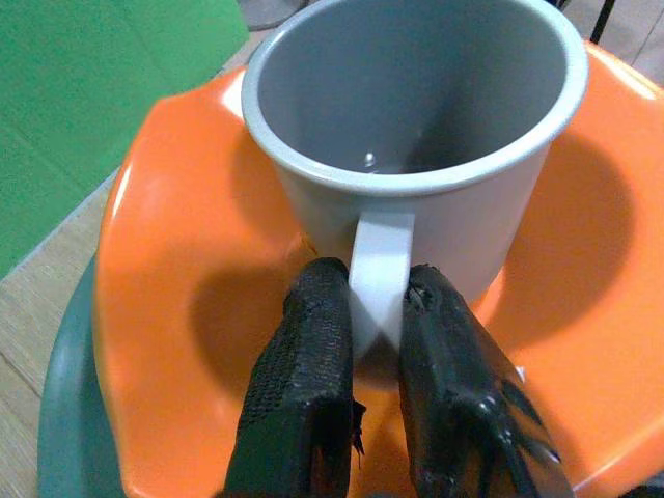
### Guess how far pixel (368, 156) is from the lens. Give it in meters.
around 0.164 meters

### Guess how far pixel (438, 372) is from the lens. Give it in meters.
around 0.061 meters

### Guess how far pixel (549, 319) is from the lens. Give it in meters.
around 0.121 meters

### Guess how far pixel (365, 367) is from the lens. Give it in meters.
around 0.088 meters

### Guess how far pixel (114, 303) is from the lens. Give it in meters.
around 0.129 meters

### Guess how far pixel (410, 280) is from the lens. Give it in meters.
around 0.082 meters

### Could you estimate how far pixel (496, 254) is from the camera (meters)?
around 0.118 meters

